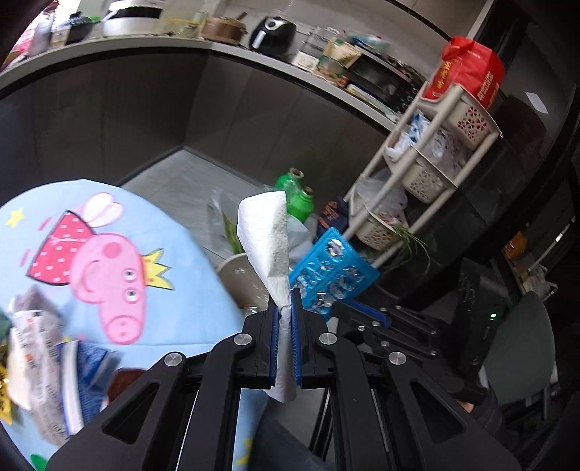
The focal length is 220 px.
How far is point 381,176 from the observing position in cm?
93.8

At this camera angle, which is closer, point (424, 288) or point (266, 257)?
point (266, 257)

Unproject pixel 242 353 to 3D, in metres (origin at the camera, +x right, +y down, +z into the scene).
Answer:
(-0.015, 0.038, 0.070)

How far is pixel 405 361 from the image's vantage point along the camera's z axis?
6.3 cm

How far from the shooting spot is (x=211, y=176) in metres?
1.335

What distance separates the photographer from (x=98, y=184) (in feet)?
0.912

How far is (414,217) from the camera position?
799mm

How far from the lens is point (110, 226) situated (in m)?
0.250

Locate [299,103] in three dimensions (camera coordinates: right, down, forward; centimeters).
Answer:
(7.9, -75.0, 101.6)

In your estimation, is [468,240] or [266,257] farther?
[468,240]

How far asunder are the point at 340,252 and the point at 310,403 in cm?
83.4

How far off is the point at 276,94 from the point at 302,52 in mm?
412

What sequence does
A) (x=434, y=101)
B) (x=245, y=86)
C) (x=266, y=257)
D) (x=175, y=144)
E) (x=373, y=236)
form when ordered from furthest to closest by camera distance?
(x=175, y=144), (x=245, y=86), (x=373, y=236), (x=434, y=101), (x=266, y=257)

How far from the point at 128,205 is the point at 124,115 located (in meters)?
0.816

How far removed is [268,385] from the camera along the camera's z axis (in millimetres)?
65

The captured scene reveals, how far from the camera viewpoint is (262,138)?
121.0 centimetres

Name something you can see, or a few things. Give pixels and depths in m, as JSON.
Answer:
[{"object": "white paper towel", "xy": [266, 239], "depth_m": 0.114}, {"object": "round blue table", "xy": [189, 261], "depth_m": 0.278}, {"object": "white basket rack", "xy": [428, 163], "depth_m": 0.574}]

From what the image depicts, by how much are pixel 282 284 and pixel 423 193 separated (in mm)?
754
